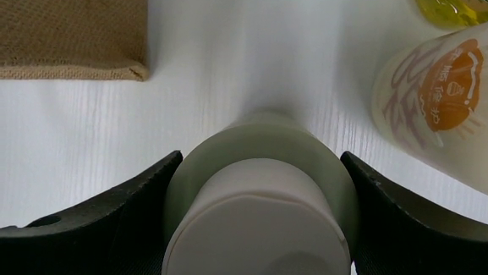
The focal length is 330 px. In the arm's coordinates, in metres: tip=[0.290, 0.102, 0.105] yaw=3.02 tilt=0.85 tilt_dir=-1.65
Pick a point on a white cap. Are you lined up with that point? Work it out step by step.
White cap: at (258, 244)
Where the gripper would land if lowered vertically: (262, 157)
Gap right in the image ≈ 0.003 m
Gap up in the image ≈ -0.009 m
Image right, in the arm's axes = (cos(yaw), sin(yaw)) = (cos(3.02), sin(3.02)) = (-0.993, 0.121)
Image up, in the arm's axes = (-sin(yaw), cos(yaw)) = (-0.121, -0.993)
Move = gap right × image right + gap up × image up = 0.003 × (-0.993, 0.121) + (-0.009) × (-0.121, -0.993) = (-0.002, 0.009) m
Goal = tip + move = (0.290, 0.102) + (-0.002, 0.009) = (0.288, 0.111) m
Length of the move = √((-0.002)² + 0.009²) = 0.009 m
Lined up (within 0.02 m)? 0.009 < 0.02, so yes
